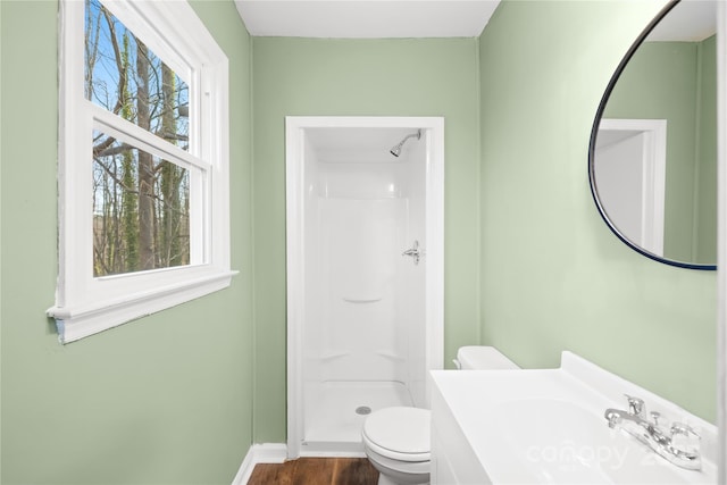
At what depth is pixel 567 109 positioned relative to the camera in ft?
3.85

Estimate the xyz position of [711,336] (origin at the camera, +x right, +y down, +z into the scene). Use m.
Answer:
(0.72, 0.19, 0.72)

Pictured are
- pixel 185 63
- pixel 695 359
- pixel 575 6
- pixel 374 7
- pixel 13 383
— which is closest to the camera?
pixel 13 383

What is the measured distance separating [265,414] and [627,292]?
1.89 meters

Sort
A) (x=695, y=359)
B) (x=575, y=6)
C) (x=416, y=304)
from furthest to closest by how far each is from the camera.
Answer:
(x=416, y=304), (x=575, y=6), (x=695, y=359)

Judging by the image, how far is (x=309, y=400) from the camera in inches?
100

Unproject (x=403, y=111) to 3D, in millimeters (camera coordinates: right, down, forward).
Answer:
(232, -750, 1990)

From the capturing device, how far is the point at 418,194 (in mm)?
2373

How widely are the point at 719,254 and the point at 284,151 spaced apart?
76.5 inches

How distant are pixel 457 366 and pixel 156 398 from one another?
54.1 inches

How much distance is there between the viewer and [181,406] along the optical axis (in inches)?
47.2

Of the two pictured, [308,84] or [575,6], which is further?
[308,84]

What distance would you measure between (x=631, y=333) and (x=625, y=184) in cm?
40

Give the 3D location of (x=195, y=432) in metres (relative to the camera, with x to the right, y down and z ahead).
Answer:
(-0.63, 0.72, 1.31)

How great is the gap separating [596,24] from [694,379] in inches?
38.8

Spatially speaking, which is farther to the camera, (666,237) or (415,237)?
(415,237)

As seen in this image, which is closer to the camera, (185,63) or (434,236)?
(185,63)

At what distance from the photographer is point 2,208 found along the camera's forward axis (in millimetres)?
584

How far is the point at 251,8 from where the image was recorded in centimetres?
174

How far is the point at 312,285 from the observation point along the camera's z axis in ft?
8.84

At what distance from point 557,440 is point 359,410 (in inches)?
68.4

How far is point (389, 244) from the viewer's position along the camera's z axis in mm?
2986

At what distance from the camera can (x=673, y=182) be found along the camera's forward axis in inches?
31.3
